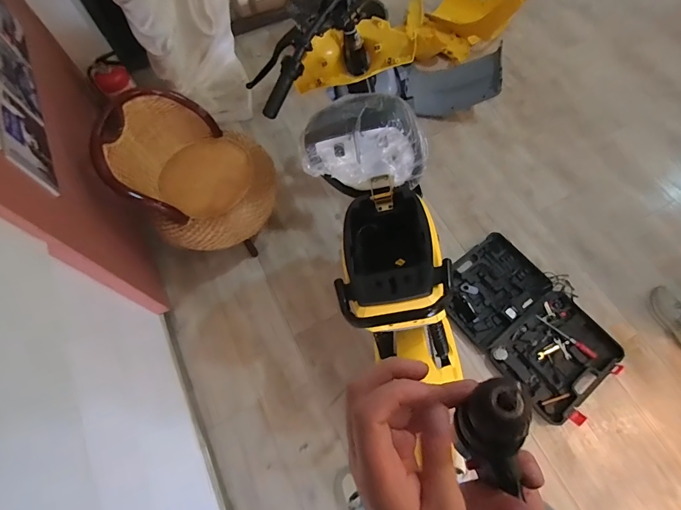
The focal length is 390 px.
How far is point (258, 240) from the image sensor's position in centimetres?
167.9

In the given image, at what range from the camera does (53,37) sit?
1.546 m

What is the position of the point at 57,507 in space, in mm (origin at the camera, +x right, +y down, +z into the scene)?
(-417, 374, 608)

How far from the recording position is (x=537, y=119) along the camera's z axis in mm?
1993

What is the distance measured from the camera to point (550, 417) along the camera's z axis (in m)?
1.378

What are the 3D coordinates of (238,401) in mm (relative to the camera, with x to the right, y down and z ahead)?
(-358, 517, 1408)

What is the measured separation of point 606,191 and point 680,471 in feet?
3.655

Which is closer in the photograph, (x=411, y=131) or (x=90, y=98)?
(x=411, y=131)

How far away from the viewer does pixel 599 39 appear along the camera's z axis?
1834 mm

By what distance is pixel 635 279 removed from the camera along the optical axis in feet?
5.216

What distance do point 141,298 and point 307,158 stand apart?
2.318 ft

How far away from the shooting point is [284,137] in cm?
179.3

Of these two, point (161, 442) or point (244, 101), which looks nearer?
point (161, 442)

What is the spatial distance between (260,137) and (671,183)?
201.0cm

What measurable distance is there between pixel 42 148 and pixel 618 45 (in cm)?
235.6

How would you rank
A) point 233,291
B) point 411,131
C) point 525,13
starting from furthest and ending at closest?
point 525,13 → point 233,291 → point 411,131

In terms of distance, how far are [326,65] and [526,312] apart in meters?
1.146

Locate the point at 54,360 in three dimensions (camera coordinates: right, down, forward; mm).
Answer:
(-526, 193, 752)

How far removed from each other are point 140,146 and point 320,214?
0.733 metres

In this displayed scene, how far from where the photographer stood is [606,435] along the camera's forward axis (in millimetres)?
1376

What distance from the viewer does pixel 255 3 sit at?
2.135 metres

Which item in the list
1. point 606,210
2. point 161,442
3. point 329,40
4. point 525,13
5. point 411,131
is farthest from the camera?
point 525,13

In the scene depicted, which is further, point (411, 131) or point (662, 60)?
point (662, 60)
